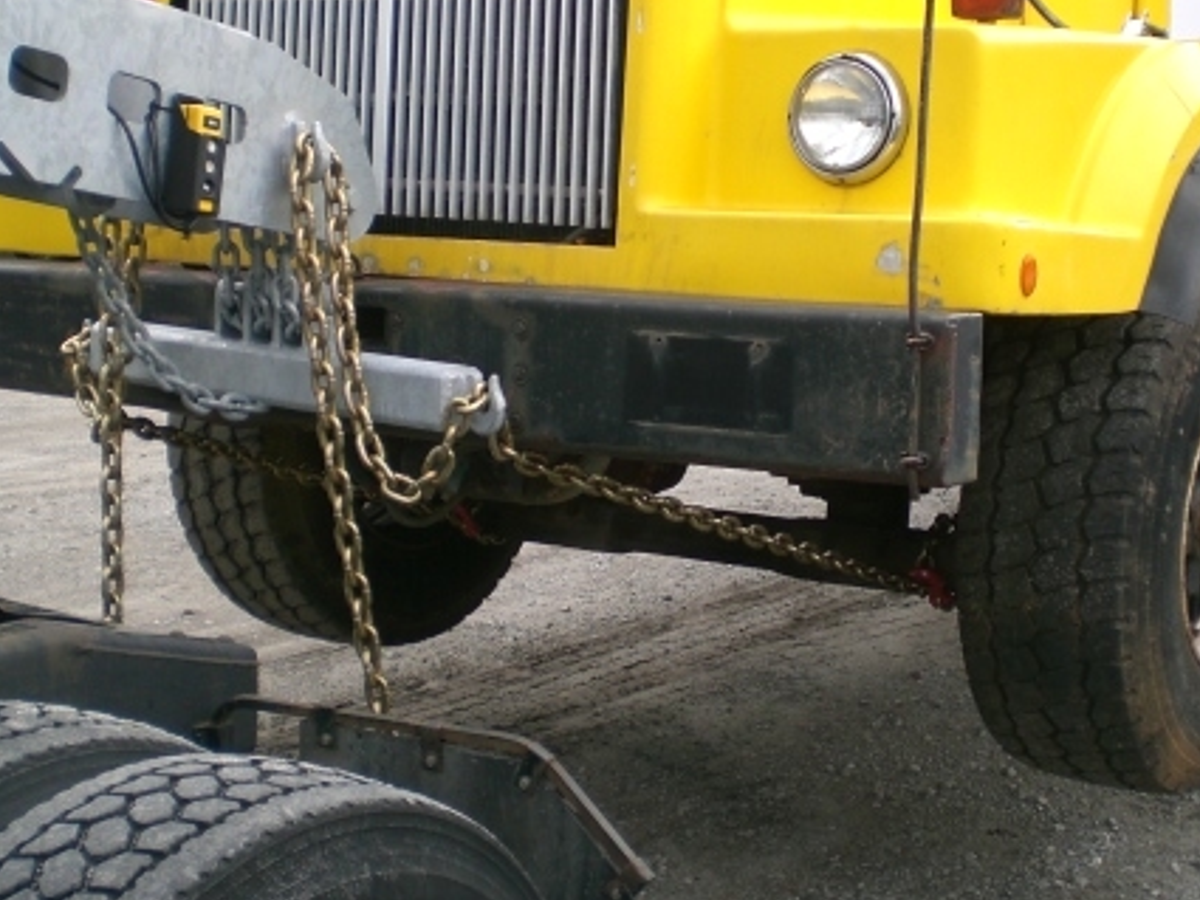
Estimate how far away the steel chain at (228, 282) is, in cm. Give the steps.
Opposite edges: (229, 227), (228, 337)
Actual size ≈ 18.5 cm
Apparent size = √((229 - 228)² + (337 - 227)²) = 110 px
Focal length ≈ 1910 px
Distance from the camera = focal length · actual size / apparent size = 1910 · 18.5 / 110 = 321.2 cm
